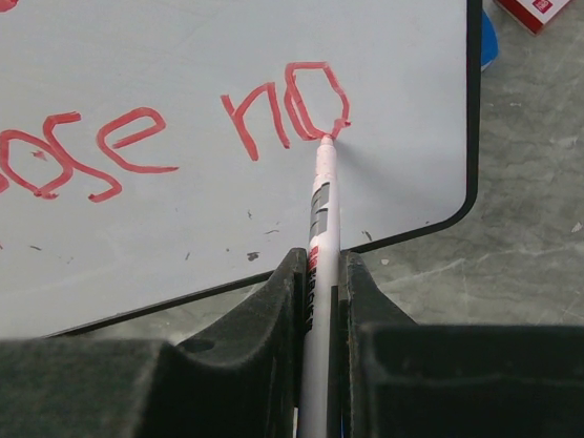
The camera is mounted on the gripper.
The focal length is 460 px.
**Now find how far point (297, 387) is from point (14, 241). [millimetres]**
Straight line: 159 millimetres.

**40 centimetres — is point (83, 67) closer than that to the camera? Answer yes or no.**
Yes

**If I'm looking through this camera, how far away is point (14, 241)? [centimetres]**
Roughly 20.7 centimetres.

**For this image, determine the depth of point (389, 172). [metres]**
Roughly 0.209 metres from the viewpoint.

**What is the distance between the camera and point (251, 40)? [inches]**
I'd say 6.3 inches.

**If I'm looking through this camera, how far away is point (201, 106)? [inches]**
It's roughly 6.9 inches from the lens.

